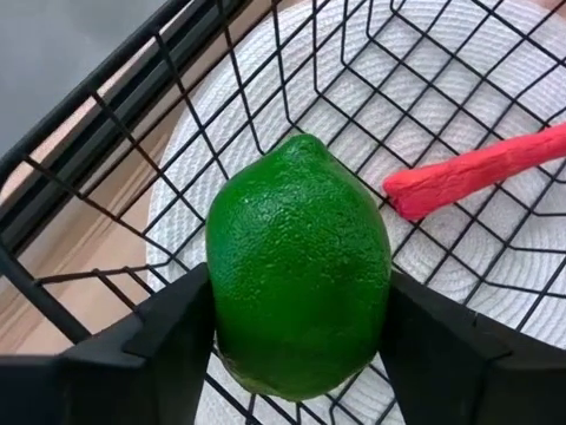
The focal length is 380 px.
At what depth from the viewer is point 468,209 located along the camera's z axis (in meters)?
0.248

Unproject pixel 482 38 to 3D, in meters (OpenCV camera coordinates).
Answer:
(0.140, -0.122, 0.274)

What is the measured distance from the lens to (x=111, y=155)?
239mm

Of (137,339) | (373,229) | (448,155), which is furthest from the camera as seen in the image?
(448,155)

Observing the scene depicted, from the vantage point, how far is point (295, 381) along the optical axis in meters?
0.087

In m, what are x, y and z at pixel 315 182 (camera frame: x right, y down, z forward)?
(0.007, -0.007, 0.085)

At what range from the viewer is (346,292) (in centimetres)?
8.3

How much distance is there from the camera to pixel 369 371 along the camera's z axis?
22.5 centimetres

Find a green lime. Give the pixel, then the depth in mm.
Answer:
(296, 266), 81 mm

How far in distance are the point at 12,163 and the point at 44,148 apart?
0.140 meters

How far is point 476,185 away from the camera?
0.745 feet

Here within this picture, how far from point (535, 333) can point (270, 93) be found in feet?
0.729

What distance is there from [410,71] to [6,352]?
1.020 feet

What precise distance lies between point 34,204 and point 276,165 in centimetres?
19.5

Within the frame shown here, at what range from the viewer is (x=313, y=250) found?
0.267 feet

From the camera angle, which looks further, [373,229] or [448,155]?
[448,155]

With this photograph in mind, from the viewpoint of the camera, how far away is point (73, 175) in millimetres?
226

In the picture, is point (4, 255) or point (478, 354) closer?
point (478, 354)
